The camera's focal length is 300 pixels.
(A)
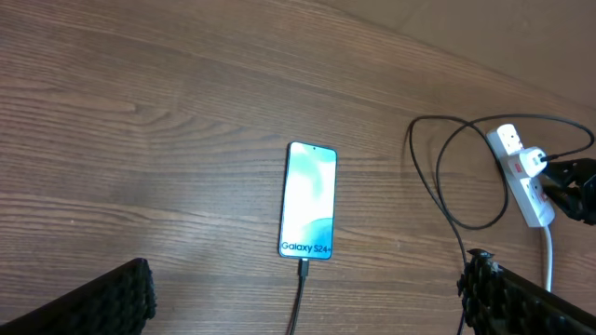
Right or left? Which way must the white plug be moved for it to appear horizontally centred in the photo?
left
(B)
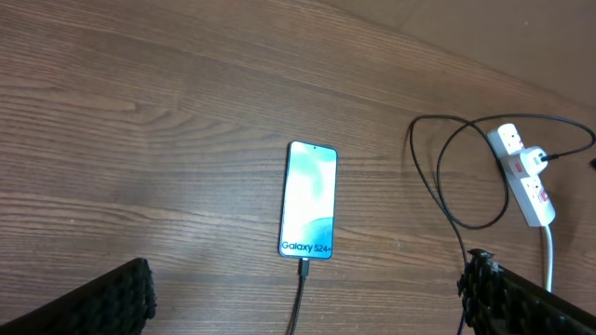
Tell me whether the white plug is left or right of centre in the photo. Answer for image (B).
right
